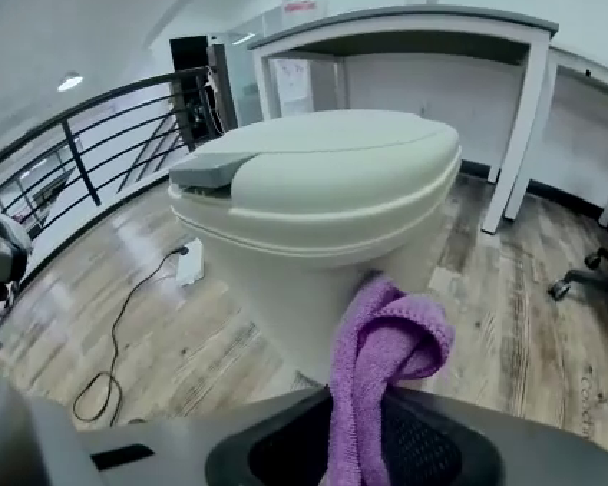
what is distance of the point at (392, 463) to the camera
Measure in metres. 0.062 m
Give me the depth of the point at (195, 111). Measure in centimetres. 274.1 cm
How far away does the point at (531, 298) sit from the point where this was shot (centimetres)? 38.6 cm
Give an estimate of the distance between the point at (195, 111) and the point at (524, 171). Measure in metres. 3.473 m
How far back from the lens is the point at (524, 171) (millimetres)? 595 mm
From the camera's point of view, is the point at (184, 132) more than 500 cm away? No
